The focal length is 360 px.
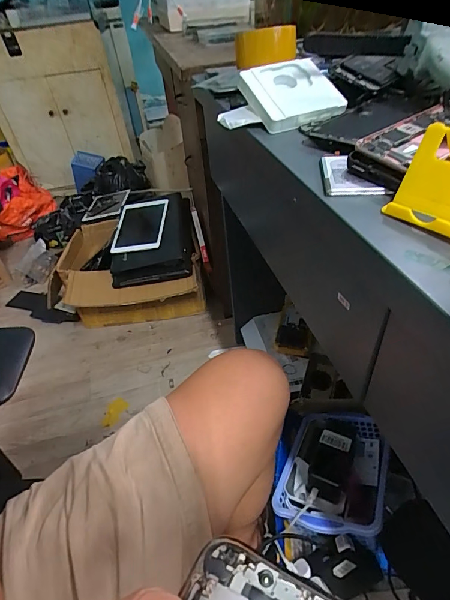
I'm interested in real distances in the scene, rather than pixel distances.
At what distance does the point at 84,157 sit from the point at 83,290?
100.7cm

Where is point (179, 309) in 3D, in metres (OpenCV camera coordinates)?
(-0.155, 0.031, 1.227)

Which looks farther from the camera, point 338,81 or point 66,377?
point 66,377

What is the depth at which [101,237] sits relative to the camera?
1324mm

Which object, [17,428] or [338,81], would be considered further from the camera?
[17,428]

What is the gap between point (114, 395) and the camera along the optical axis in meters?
1.03

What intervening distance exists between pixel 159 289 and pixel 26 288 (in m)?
0.65

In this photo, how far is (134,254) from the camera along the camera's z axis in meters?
1.14

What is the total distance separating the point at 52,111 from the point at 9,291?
3.069ft

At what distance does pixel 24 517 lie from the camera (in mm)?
339

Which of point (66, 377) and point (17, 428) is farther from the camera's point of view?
point (66, 377)

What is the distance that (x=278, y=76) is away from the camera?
0.45m

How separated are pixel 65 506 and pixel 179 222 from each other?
986mm

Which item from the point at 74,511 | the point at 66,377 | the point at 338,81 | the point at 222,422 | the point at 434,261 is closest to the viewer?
the point at 434,261

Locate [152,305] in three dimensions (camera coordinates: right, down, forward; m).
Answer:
(-0.243, 0.017, 1.222)

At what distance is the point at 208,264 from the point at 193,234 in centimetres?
12.8

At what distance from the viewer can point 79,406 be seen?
1025 mm

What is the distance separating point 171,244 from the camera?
1155 mm

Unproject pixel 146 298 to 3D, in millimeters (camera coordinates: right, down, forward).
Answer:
(-241, -5, 1121)

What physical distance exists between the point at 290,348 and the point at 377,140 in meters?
0.69

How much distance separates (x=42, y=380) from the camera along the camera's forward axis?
109.7 cm

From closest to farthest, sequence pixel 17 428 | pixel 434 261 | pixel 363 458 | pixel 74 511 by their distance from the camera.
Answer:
pixel 434 261
pixel 74 511
pixel 363 458
pixel 17 428

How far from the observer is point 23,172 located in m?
1.73
